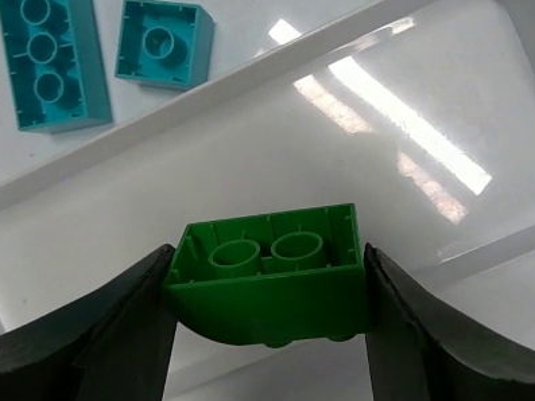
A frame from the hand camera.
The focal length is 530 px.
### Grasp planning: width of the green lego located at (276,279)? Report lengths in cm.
Approximately 4.6 cm

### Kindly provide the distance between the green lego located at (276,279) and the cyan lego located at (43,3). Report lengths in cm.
Approximately 17.2 cm

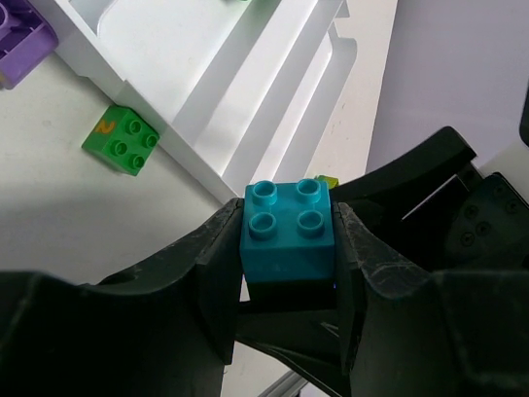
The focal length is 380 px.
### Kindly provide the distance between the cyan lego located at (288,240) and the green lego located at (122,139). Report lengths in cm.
Approximately 15.6 cm

